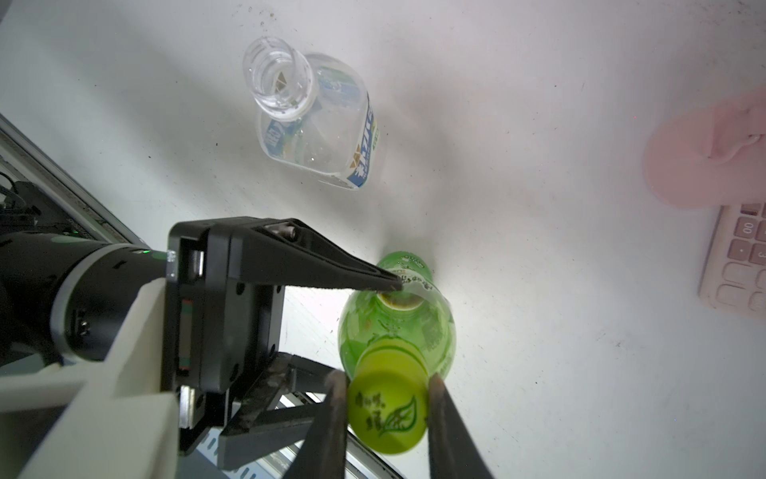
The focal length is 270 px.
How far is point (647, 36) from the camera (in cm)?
28.0
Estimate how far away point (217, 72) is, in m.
0.321
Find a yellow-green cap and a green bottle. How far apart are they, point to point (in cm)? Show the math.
Yellow-green cap: pixel (389, 384), depth ~ 8.9 cm
Green bottle: pixel (397, 328), depth ~ 13.0 cm
Difference across the image ~ 0.7 cm
Depth difference = 13.0 - 8.9 = 4.1 cm
Distance = sqrt(difference across the image**2 + depth difference**2) = sqrt(0.7**2 + 4.1**2) = 4.2 cm
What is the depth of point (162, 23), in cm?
32.4
